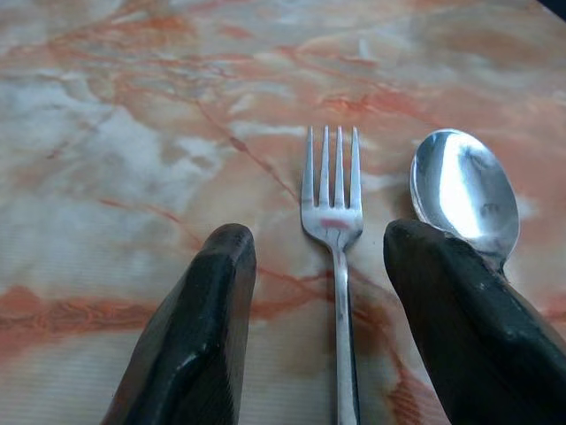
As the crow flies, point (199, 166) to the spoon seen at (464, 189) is 110 millimetres.
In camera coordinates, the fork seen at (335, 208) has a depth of 140 millimetres.
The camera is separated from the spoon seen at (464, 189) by 134 millimetres.
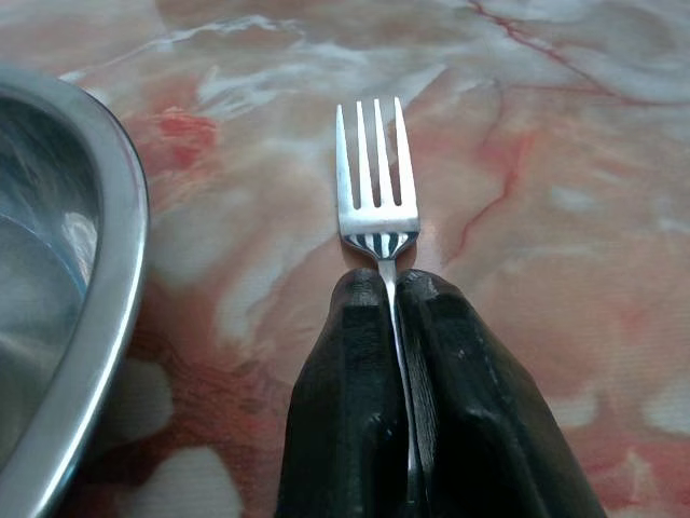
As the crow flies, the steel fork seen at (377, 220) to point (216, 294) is 52 millimetres.
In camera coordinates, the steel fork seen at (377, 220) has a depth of 133 millimetres.
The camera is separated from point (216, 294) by 120 millimetres.
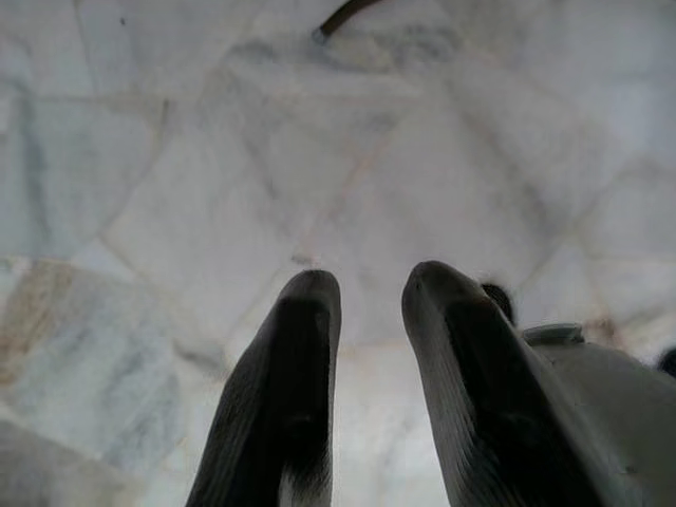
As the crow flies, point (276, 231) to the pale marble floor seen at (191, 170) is 208 millimetres.
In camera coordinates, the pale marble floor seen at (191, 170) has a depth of 804 millimetres.
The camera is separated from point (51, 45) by 883 millimetres.
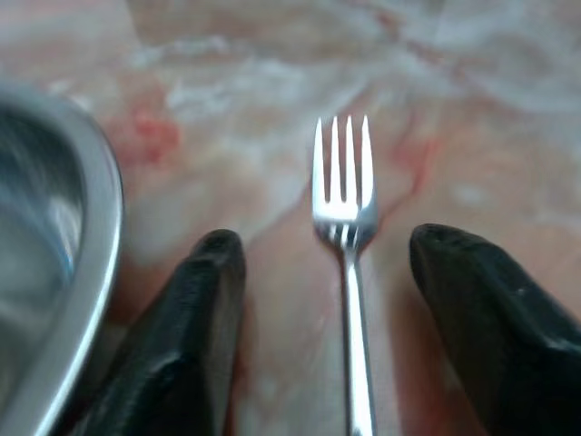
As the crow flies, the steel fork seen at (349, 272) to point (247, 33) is 208 millimetres.
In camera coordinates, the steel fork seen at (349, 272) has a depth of 118 millimetres.
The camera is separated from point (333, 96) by 194 millimetres.
